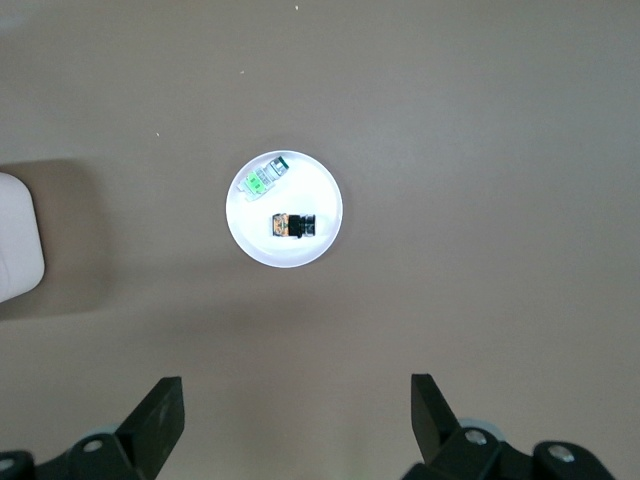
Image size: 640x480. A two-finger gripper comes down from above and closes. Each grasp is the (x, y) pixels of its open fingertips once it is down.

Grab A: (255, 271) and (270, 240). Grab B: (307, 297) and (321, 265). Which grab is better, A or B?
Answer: A

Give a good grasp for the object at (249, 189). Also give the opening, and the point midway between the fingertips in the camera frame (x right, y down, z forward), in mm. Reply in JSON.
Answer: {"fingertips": [[266, 147], [279, 191]], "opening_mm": 72, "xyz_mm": [-78, -113, 612]}

